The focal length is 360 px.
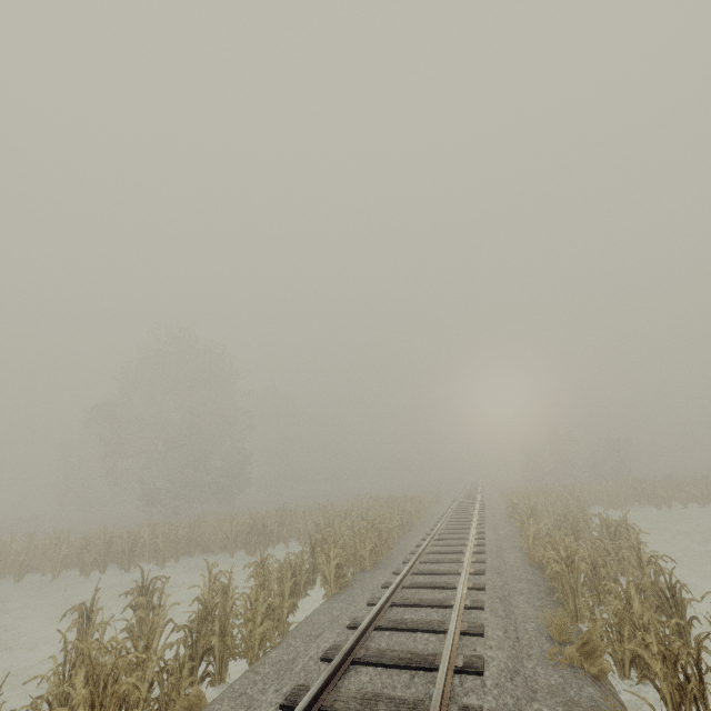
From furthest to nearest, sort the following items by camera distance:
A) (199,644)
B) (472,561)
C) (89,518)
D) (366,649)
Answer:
1. (89,518)
2. (472,561)
3. (199,644)
4. (366,649)

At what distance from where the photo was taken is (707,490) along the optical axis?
72.7 feet

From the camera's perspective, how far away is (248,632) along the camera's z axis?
713cm

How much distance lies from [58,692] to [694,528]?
2485 centimetres

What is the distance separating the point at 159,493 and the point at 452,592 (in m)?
30.0

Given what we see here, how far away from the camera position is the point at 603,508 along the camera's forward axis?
75.4 feet

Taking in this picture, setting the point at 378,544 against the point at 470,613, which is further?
the point at 378,544

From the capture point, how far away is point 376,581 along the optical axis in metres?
9.79

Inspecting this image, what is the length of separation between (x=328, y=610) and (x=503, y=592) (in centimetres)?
409

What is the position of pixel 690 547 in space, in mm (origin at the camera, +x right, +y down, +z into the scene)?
(13750, 7867, 14594)

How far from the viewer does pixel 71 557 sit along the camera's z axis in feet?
56.8

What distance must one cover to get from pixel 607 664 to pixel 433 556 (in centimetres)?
714

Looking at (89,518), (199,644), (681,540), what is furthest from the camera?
(89,518)

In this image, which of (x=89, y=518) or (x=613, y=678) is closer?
(x=613, y=678)

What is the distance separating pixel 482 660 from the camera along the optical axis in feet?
17.2

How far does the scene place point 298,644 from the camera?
6641 millimetres

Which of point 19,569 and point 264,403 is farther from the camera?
point 264,403

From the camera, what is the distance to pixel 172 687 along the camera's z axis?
5672mm

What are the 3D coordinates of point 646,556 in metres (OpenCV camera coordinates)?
(7.96, 5.50, 9.74)
